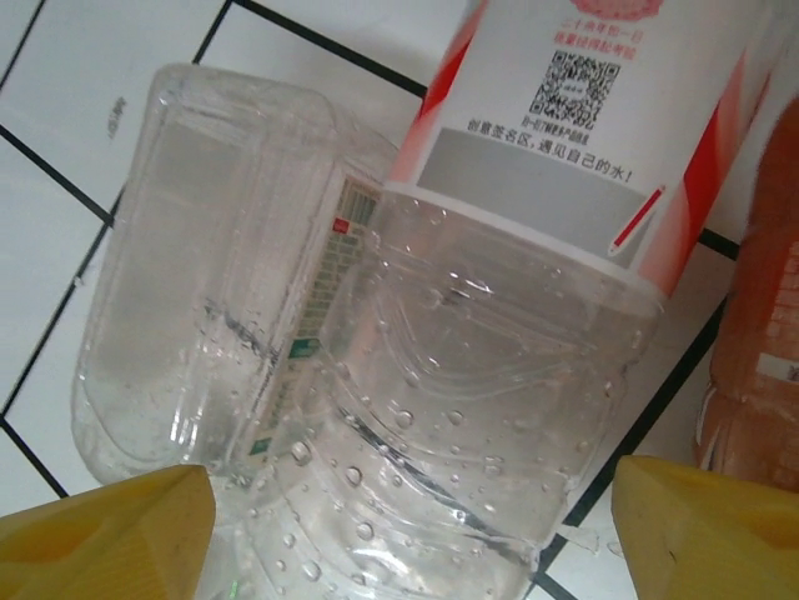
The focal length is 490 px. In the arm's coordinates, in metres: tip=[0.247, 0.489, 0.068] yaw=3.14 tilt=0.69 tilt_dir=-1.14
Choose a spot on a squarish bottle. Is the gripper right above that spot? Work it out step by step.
Squarish bottle: pixel (578, 130)
Where the gripper would land: (470, 449)
Gap right in the picture ≈ 0.034 m
Gap up in the picture ≈ 0.059 m
Picture right, in the arm's axes = (cos(yaw), sin(yaw)) = (cos(3.14), sin(3.14)) = (-1.000, 0.002)
Picture up, in the arm's axes = (-sin(yaw), cos(yaw)) = (-0.002, -1.000)
Move = gap right × picture right + gap up × picture up = 0.034 × (-1.000, 0.002) + 0.059 × (-0.002, -1.000) = (-0.034, -0.059) m
Goal = tip + move = (0.247, 0.489) + (-0.034, -0.059) = (0.213, 0.430) m
Length of the move = √((-0.034)² + (-0.059)²) = 0.068 m
Lined up (within 0.02 m)? 0.068 ≥ 0.02, so no
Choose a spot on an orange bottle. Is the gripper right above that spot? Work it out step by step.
Orange bottle: pixel (747, 428)
Where the gripper would land: (470, 449)
Gap right in the picture ≈ 0.058 m
Gap up in the picture ≈ 0.010 m
Picture right, in the arm's axes = (cos(yaw), sin(yaw)) = (cos(3.14), sin(3.14)) = (-1.000, 0.002)
Picture up, in the arm's axes = (-sin(yaw), cos(yaw)) = (-0.002, -1.000)
Move = gap right × picture right + gap up × picture up = 0.058 × (-1.000, 0.002) + 0.010 × (-0.002, -1.000) = (-0.058, -0.010) m
Goal = tip + move = (0.247, 0.489) + (-0.058, -0.010) = (0.189, 0.479) m
Length of the move = √((-0.058)² + (-0.010)²) = 0.059 m
Lined up (within 0.02 m)? 0.059 ≥ 0.02, so no
